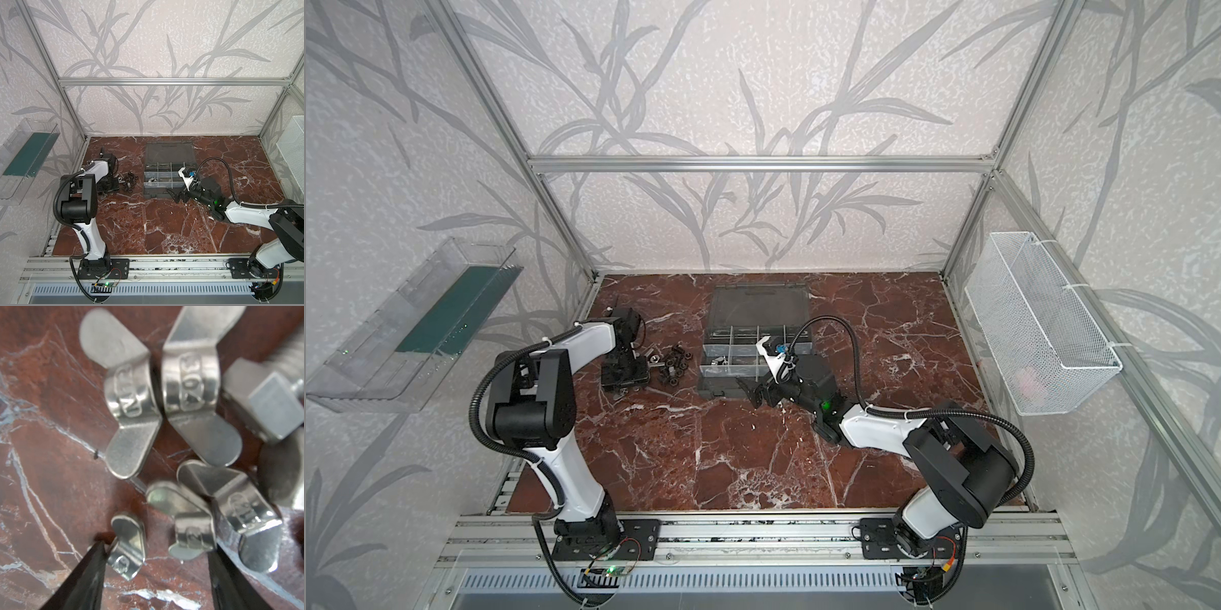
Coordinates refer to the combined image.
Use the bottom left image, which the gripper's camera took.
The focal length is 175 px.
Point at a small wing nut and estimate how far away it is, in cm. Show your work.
Pixel: (128, 549)
Endpoints: (111, 544), (145, 549)
Size in the image = √((145 − 111)² + (549 − 544)²) = 34 px
True size ≈ 1.9 cm
Distance = focal length × true size ÷ size in the image = 175 × 1.9 ÷ 34 = 9.8 cm
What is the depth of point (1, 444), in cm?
9.1
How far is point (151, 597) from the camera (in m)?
0.121
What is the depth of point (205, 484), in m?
0.075
